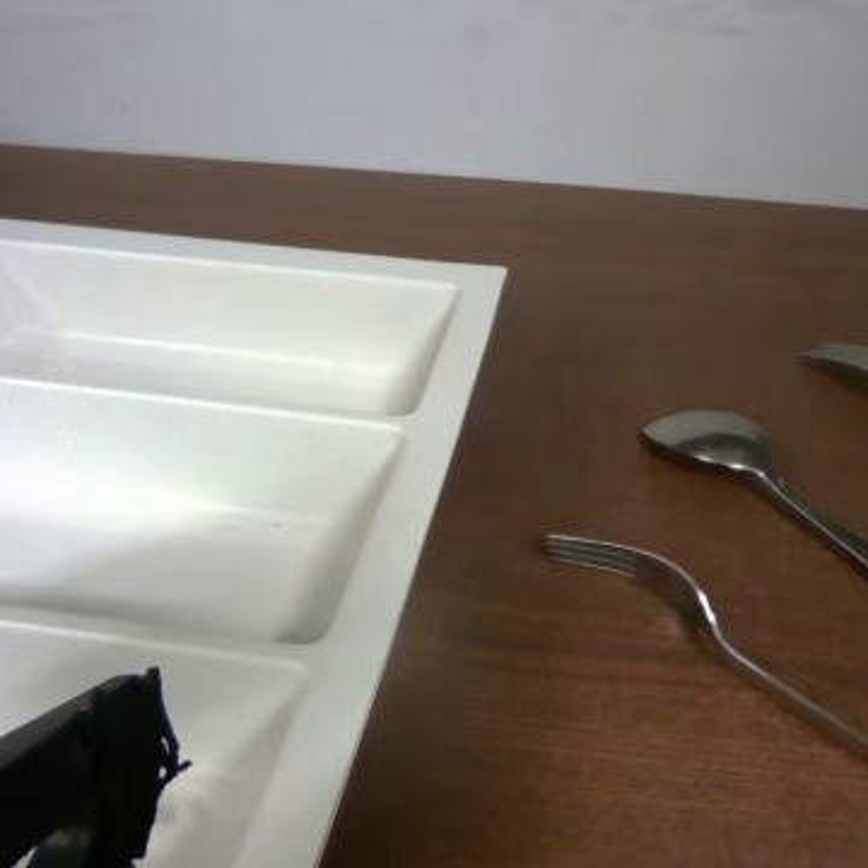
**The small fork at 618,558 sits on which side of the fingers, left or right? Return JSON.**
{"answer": "right"}

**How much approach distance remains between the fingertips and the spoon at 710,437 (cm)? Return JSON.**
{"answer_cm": 25.1}

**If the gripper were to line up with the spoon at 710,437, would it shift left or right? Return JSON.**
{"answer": "right"}

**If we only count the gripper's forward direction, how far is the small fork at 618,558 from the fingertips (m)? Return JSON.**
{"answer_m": 0.191}

